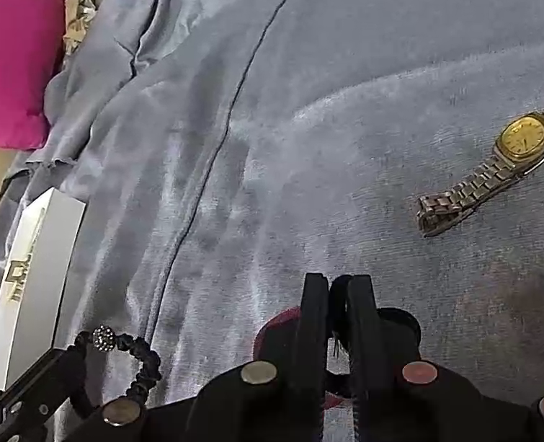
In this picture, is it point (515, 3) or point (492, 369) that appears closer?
point (492, 369)

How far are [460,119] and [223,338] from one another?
0.567ft

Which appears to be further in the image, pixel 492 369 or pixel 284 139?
pixel 284 139

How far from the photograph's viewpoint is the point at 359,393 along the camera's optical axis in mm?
79

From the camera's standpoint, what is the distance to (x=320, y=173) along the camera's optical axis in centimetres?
25.8

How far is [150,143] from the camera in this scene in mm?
426

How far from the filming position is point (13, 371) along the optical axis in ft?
1.12

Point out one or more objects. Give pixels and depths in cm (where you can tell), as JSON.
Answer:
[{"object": "red bangle", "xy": [282, 317]}, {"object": "gold-faced metal watch", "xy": [519, 147], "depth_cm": 16.9}]

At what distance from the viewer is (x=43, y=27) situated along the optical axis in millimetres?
695

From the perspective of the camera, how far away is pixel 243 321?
0.24 m

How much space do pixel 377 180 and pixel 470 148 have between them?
5.2cm

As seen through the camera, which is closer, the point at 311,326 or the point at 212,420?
the point at 212,420

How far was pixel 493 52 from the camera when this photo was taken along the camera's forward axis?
20.7cm

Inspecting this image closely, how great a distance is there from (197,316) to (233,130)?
0.15 meters

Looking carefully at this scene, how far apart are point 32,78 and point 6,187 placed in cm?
18.7

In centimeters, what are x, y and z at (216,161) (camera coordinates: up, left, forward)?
(4.6, 4.3, 34.1)

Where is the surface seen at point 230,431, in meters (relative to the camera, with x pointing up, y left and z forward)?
(-0.034, 0.008, 0.066)

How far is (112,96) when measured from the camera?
2.060ft
